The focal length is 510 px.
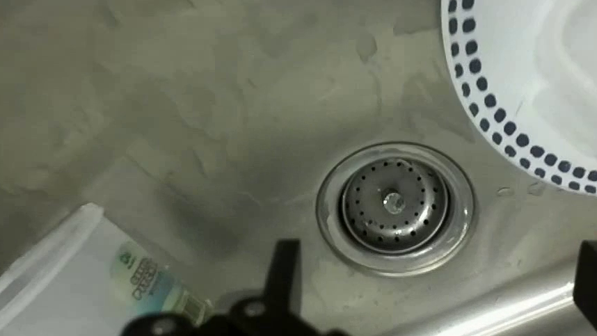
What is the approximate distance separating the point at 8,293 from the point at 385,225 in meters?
0.262

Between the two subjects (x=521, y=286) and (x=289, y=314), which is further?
(x=521, y=286)

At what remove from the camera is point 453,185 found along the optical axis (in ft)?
1.156

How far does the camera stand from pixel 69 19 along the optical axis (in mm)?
317

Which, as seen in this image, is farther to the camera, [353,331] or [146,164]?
[353,331]

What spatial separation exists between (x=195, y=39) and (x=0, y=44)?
11.7cm

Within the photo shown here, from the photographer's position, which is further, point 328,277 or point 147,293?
point 328,277

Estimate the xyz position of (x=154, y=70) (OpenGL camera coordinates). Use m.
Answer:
(-0.088, 0.059, -0.328)

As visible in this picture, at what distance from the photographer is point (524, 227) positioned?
0.361m

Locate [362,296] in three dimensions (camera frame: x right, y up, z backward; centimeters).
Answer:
(5.2, -10.4, -40.7)

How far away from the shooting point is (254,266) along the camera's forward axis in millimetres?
401

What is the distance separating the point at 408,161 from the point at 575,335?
20.4 cm

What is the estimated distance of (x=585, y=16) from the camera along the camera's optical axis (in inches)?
11.08

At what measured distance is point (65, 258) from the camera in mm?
308

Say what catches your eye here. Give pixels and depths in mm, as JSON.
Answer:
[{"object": "white plate", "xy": [540, 81], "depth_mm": 300}, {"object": "drain stopper", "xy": [394, 201], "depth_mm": 363}, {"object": "pale plastic tub", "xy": [52, 330], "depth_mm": 307}]

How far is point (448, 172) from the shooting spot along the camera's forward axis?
34.7 centimetres

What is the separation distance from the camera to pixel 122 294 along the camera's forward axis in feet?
1.069

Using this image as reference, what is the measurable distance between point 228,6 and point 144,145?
111 mm
